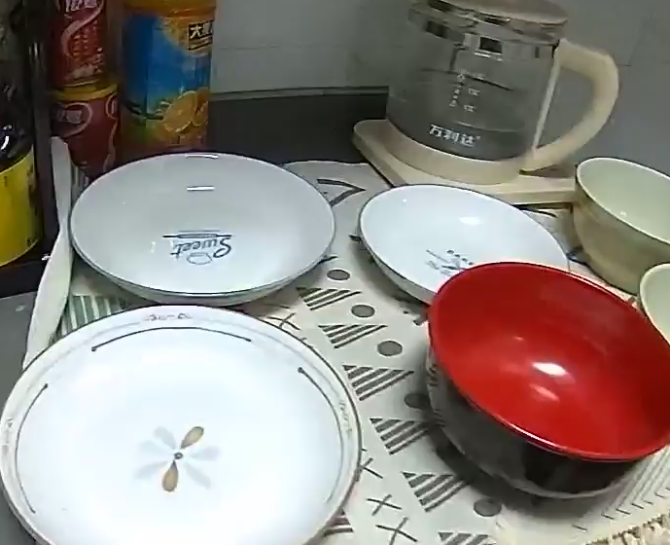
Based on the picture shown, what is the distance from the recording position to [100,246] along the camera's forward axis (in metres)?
0.529

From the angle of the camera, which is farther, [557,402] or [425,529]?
[557,402]

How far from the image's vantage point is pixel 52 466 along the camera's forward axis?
372 mm

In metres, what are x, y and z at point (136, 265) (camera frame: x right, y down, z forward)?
(-0.152, -0.009, 0.545)

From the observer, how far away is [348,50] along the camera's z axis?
2.510 ft

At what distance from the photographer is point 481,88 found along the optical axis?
0.628 metres

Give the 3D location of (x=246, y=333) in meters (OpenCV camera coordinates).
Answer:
(-0.057, 0.039, 0.464)

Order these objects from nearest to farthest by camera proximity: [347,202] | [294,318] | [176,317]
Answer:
1. [176,317]
2. [294,318]
3. [347,202]

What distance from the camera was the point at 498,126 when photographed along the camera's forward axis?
2.138ft

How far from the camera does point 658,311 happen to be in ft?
1.753

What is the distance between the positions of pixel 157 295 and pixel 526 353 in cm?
25.5

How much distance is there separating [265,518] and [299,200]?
0.297 meters

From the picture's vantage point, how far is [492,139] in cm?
65.8

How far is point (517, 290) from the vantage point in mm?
481

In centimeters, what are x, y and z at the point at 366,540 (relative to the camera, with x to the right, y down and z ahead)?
(1.7, 14.5, 37.4)

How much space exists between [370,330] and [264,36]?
0.360 meters

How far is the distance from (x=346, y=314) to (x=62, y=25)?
13.41 inches

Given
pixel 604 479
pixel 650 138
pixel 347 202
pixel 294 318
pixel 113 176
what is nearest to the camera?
pixel 604 479

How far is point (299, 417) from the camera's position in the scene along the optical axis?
42.7cm

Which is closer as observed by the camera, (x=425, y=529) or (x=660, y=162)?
(x=425, y=529)

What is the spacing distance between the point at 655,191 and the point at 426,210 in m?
0.246

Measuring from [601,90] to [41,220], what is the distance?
1.669 ft

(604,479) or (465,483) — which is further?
(465,483)
